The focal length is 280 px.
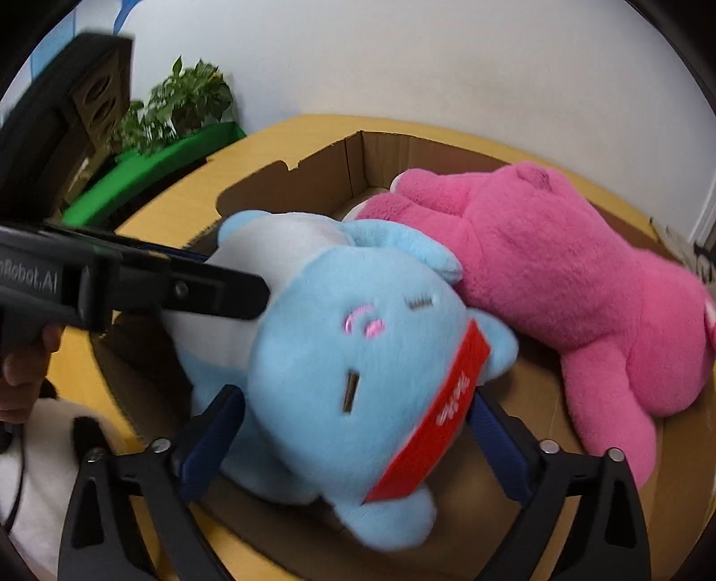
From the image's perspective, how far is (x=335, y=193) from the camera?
0.291 meters

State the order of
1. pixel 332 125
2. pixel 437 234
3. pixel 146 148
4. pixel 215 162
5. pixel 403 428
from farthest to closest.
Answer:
pixel 146 148 → pixel 332 125 → pixel 215 162 → pixel 437 234 → pixel 403 428

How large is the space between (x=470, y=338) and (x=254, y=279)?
0.086m

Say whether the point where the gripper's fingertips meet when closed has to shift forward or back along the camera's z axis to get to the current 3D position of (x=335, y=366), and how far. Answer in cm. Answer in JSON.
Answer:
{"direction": "back", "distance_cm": 4.2}

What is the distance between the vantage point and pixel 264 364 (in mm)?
95

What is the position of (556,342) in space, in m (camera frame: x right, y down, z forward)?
(0.127, 0.021, 0.140)

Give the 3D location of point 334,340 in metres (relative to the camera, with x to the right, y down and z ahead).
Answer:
(-0.007, 0.010, 0.089)

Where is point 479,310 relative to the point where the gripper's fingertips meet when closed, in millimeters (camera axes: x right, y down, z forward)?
(77, -36, 31)

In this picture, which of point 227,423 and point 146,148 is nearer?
point 227,423

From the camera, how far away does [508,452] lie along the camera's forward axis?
0.227 ft

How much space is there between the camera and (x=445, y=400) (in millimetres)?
91

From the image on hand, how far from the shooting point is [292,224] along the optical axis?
0.125 m

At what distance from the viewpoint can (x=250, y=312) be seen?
98 millimetres

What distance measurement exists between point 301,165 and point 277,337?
20.1 centimetres

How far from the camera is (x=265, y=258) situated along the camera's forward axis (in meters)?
0.111

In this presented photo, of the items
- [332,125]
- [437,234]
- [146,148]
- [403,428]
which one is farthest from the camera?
[146,148]

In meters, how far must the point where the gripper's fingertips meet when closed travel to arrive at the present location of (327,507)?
0.083

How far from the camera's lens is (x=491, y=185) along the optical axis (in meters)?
0.161

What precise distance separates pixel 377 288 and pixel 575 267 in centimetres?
11.6

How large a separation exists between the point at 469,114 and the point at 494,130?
0.074m

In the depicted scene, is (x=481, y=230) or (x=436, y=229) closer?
(x=481, y=230)

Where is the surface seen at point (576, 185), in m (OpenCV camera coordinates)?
(0.486, -0.272, 0.413)

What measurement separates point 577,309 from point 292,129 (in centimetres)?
73.7

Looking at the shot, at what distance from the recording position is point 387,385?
3.35 inches

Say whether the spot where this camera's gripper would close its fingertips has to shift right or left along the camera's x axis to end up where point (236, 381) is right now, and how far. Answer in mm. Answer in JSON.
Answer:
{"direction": "left", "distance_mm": 53}

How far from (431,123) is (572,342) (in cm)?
69.4
